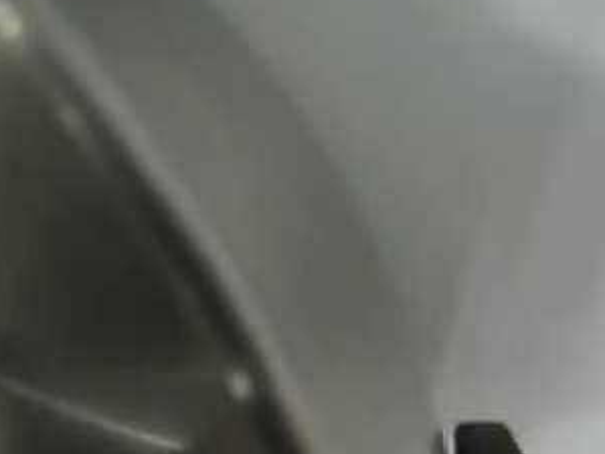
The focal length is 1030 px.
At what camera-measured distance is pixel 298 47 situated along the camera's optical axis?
6.52 inches

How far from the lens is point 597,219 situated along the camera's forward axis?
154 millimetres

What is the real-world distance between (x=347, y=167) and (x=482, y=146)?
0.073 ft

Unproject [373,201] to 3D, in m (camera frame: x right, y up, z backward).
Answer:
(0.011, 0.004, -0.165)

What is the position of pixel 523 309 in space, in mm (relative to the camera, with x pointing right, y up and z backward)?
(34, -13, -160)

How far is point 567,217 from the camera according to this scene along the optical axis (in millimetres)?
155

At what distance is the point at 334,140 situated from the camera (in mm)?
166

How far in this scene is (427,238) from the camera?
163 mm

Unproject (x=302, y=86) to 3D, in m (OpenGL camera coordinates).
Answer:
(0.000, 0.022, -0.167)

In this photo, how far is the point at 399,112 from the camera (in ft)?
0.530

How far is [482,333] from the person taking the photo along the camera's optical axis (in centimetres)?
16.2

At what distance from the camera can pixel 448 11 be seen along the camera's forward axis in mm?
157

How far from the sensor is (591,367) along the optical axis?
0.516ft
